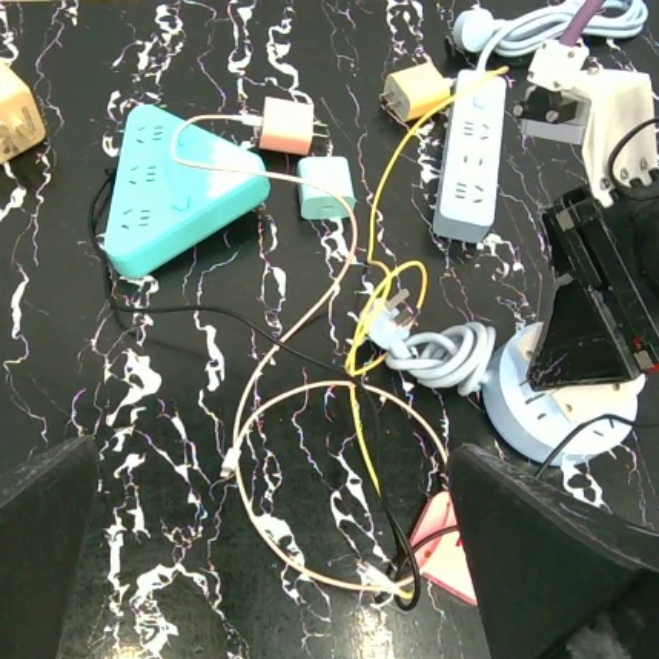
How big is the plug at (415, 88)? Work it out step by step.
Physical size: about 5.1 cm
Opposite edges: (388, 106), (438, 74)
Size in pixels = sqrt((438 - 388)^2 + (106 - 74)^2) = 59 px
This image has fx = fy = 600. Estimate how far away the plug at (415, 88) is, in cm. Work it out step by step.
Distance from the camera = focal length * physical size / size in pixels = 600 * 5.1 / 59 = 51.9 cm
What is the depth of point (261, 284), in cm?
46.5
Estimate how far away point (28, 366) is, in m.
0.426
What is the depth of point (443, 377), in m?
0.405
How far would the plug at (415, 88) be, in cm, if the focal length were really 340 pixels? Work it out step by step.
Distance from the camera = focal length * physical size / size in pixels = 340 * 5.1 / 59 = 29.4 cm
